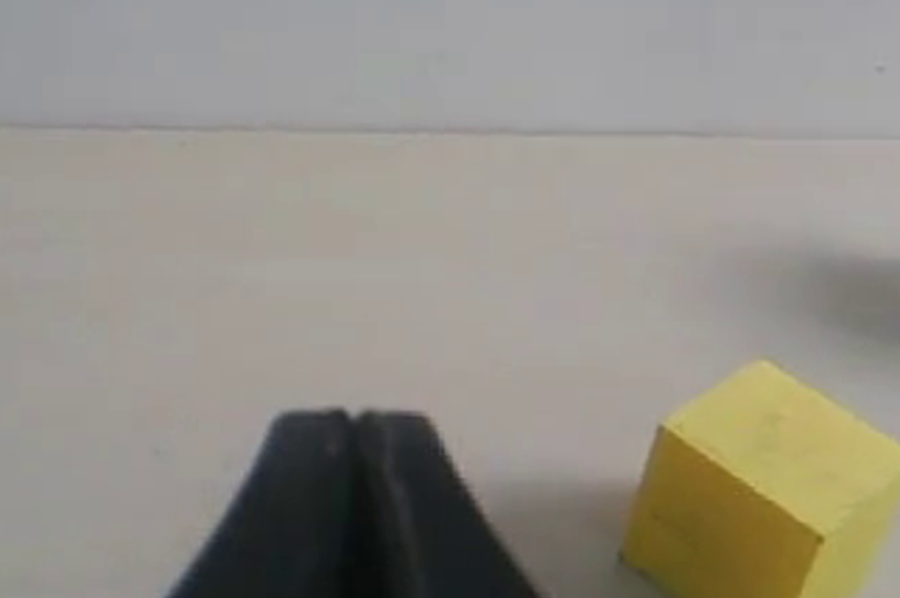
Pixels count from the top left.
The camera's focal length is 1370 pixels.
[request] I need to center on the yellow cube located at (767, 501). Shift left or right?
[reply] Right.
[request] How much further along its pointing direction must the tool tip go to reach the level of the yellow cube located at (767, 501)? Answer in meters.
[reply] 0.250 m.
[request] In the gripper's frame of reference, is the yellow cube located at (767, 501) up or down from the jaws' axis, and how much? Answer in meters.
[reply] Down: 0.173 m.
